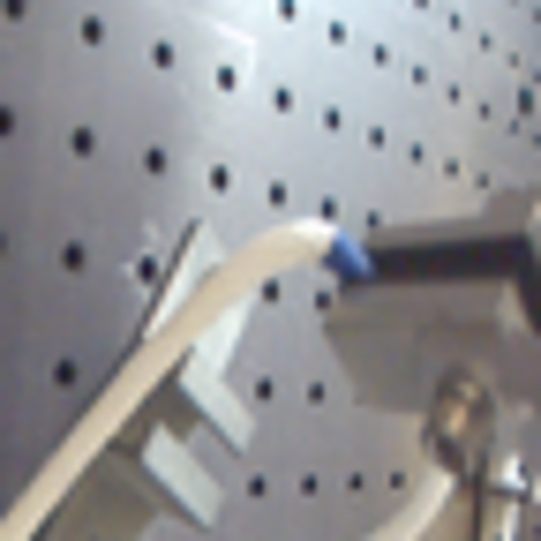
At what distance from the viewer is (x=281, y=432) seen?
0.271 metres

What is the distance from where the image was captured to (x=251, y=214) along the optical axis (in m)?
0.261

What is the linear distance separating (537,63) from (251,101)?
0.199 m

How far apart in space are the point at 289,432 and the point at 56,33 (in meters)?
0.129

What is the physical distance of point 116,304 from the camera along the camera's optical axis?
22.6cm

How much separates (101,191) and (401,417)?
0.155m

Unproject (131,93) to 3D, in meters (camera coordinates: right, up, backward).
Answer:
(-0.041, 0.039, -0.229)

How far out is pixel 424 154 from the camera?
32.4 centimetres

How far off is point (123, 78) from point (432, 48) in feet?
0.503

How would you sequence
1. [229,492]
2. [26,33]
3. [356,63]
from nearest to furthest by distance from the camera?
1. [26,33]
2. [229,492]
3. [356,63]

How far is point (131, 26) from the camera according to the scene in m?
0.229

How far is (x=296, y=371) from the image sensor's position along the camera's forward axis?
275mm

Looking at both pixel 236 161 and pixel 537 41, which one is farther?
pixel 537 41

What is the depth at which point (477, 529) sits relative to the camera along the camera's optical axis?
0.354 m

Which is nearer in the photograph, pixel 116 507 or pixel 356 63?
pixel 116 507

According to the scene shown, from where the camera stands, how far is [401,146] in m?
0.313

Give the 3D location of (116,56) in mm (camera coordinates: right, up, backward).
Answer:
(-45, 47, -226)

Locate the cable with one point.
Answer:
(236, 296)
